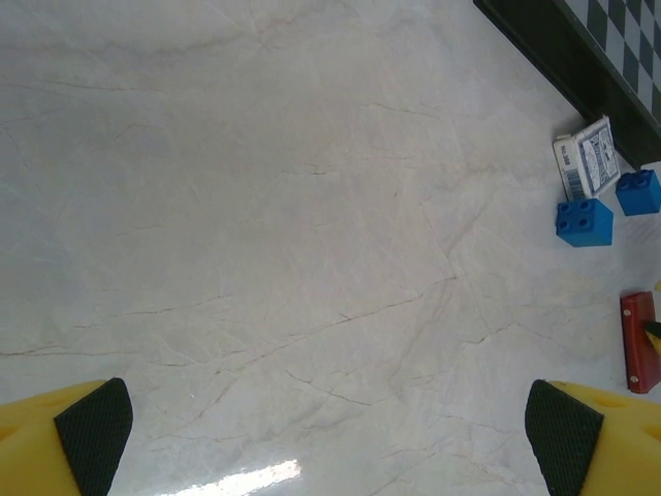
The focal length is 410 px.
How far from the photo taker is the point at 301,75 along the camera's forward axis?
8.37 inches

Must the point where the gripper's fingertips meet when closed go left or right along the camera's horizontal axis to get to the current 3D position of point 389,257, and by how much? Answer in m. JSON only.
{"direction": "right", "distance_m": 0.038}

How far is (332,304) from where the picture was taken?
21.6 cm

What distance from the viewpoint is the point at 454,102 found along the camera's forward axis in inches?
11.39

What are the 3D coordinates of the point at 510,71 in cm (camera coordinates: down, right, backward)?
(-14.9, 15.7, -33.8)

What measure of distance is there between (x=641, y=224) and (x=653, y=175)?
0.290 ft

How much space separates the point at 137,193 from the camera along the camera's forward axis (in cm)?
16.3

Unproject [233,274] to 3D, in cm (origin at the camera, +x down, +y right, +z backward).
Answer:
(1.1, -4.1, -18.5)

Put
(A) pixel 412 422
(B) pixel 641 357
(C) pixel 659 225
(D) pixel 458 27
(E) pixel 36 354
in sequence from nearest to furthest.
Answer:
1. (E) pixel 36 354
2. (A) pixel 412 422
3. (D) pixel 458 27
4. (B) pixel 641 357
5. (C) pixel 659 225

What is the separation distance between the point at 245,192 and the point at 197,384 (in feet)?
0.288

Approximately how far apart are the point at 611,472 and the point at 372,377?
6.61 inches

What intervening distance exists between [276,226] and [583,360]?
35.1 cm

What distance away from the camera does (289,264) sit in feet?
0.663

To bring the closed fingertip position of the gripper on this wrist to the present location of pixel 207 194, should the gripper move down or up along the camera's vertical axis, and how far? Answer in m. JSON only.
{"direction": "up", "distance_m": 0.059}

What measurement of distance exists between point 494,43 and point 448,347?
245mm

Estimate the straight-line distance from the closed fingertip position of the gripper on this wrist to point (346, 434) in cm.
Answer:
14.0

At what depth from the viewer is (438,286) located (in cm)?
26.7

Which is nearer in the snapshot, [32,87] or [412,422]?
[32,87]

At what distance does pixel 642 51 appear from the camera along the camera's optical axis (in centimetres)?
41.8

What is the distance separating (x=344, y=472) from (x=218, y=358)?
3.86 inches

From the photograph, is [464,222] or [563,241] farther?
[563,241]

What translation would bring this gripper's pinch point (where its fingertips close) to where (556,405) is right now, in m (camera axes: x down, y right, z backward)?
(-0.003, 0.046, 0.011)

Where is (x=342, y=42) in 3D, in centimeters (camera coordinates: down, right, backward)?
(-11.8, 1.0, -23.1)

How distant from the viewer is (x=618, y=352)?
43.7cm

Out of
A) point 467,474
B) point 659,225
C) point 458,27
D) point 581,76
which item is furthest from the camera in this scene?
point 659,225

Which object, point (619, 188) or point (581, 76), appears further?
point (619, 188)

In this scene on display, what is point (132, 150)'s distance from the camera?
162mm
